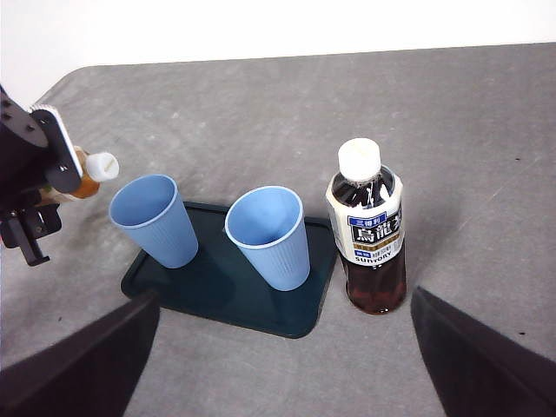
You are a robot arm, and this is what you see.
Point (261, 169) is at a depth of sixty-one centimetres.
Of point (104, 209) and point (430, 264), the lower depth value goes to point (430, 264).
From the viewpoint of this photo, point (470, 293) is forty-one centimetres away.
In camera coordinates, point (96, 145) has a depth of seventy-four centimetres.
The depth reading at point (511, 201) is forty-seven centimetres.
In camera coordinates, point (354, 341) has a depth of forty-one centimetres.
